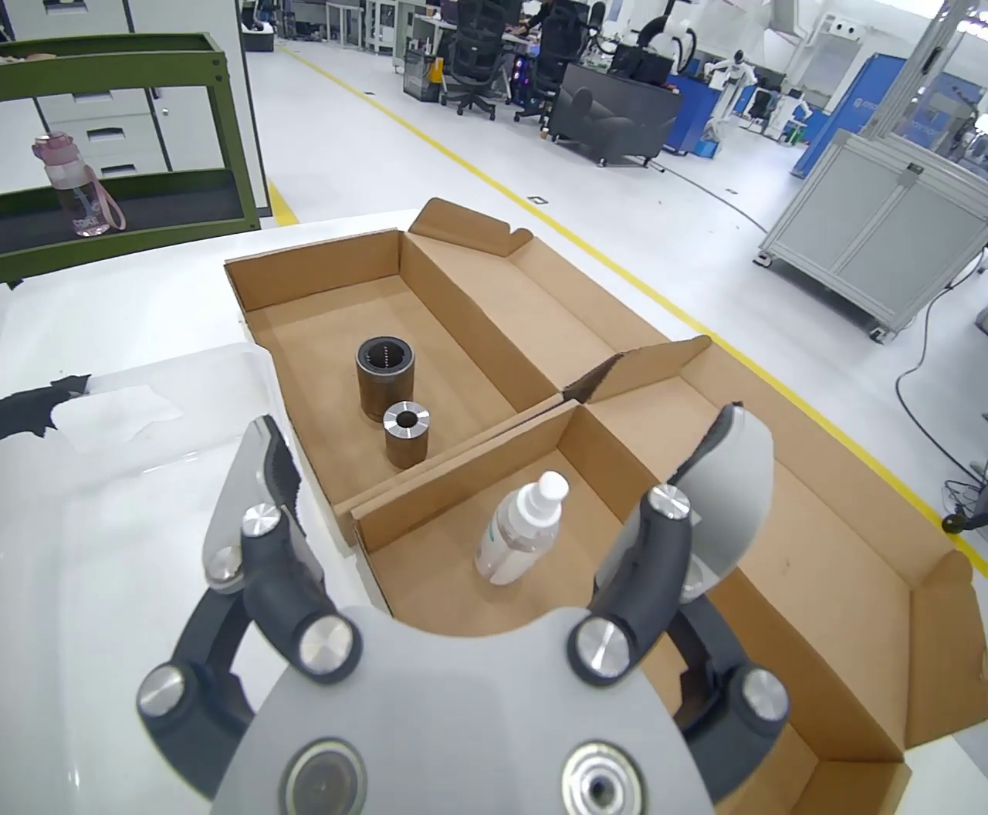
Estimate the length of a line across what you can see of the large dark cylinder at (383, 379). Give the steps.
Physical size ≈ 4.7 cm
Opposite edges: (358, 379), (413, 379)
Apparent size = 413 - 358 = 55 px
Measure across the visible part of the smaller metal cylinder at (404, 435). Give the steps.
Physical size ≈ 3.4 cm
Opposite edges: (385, 435), (428, 435)
Apparent size = 428 - 385 = 43 px
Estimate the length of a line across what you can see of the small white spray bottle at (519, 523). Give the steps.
Physical size ≈ 4.1 cm
Opposite edges: (499, 503), (547, 551)
Apparent size = √((547 - 499)² + (551 - 503)²) = 68 px
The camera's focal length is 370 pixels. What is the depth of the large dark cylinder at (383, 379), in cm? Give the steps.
Distance from the camera = focal length · physical size / apparent size = 370 · 4.7 / 55 = 31.6 cm
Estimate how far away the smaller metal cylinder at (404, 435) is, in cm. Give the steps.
Distance from the camera = focal length · physical size / apparent size = 370 · 3.4 / 43 = 29.3 cm
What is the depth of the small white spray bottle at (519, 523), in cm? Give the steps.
Distance from the camera = focal length · physical size / apparent size = 370 · 4.1 / 68 = 22.3 cm
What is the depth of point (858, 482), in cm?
34.9
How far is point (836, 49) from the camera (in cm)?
453.3
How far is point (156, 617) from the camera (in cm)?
23.4
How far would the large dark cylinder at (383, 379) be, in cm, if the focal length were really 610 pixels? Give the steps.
Distance from the camera = focal length · physical size / apparent size = 610 · 4.7 / 55 = 52.1 cm
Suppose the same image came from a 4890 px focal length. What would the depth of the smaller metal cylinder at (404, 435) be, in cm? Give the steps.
Distance from the camera = focal length · physical size / apparent size = 4890 · 3.4 / 43 = 386.7 cm
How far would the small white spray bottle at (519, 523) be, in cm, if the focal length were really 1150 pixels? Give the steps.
Distance from the camera = focal length · physical size / apparent size = 1150 · 4.1 / 68 = 69.3 cm
